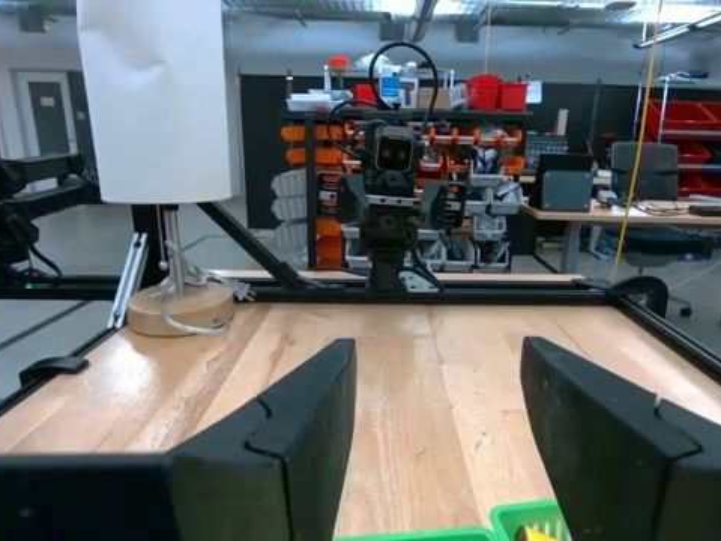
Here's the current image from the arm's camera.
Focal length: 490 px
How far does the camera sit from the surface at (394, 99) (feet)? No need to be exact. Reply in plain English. The depth of the surface at (394, 99) is 7 ft.
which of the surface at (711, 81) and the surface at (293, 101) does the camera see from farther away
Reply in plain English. Between the surface at (711, 81) and the surface at (293, 101), the more distant from the lens is the surface at (711, 81).
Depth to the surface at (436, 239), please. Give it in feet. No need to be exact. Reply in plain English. The depth of the surface at (436, 239) is 8 ft.
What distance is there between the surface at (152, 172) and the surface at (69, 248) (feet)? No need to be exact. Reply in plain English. The real-world distance between the surface at (152, 172) and the surface at (69, 248) is approximately 12 ft.
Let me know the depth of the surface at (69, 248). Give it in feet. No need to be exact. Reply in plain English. The z-distance from the camera to the surface at (69, 248) is 12 ft.
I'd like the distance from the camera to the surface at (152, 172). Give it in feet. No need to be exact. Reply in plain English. The surface at (152, 172) is at a depth of 2 ft.
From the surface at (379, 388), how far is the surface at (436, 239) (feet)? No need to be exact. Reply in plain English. A straight line from the surface at (379, 388) to the surface at (436, 239) would be 6 ft long.
